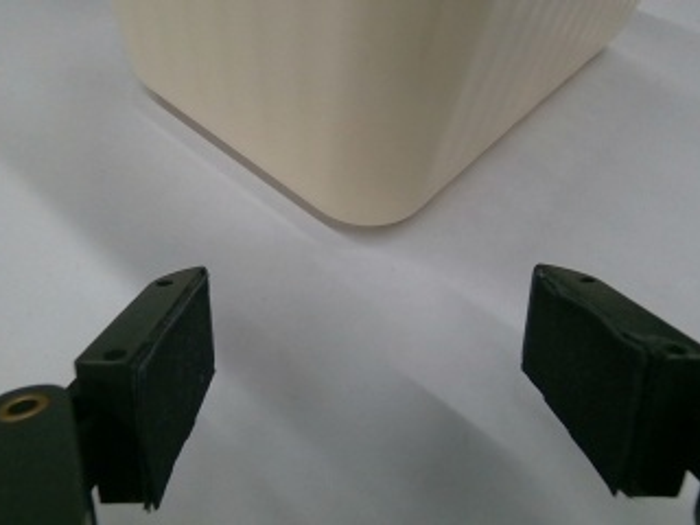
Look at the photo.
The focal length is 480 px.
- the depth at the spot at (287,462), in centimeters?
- 11.2 centimeters
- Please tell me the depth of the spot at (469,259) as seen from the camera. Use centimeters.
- 16.0 centimeters
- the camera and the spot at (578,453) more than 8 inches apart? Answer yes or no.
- no
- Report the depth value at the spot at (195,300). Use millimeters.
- 83 millimeters
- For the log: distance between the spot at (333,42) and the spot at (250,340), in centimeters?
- 7.8 centimeters
